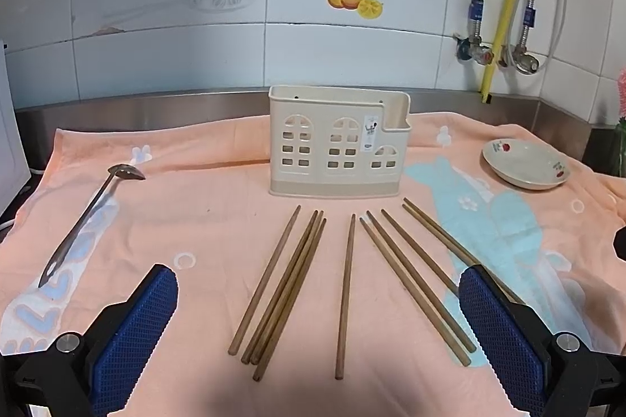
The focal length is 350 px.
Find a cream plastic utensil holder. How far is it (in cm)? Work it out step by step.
Location: (338, 142)
Edge pixels: (271, 140), (406, 146)
Size in pixels = sqrt((406 - 271)^2 + (146 - 140)^2) = 135 px
True size: about 18.6 cm
Depth = focal length * true size / size in pixels = 350 * 18.6 / 135 = 48.2 cm
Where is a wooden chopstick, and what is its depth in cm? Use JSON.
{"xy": [279, 249], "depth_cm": 39.2}
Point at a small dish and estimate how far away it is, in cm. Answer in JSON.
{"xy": [527, 165], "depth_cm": 61.2}
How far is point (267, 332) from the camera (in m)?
0.29
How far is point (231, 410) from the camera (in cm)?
21.6
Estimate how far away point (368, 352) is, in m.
0.28
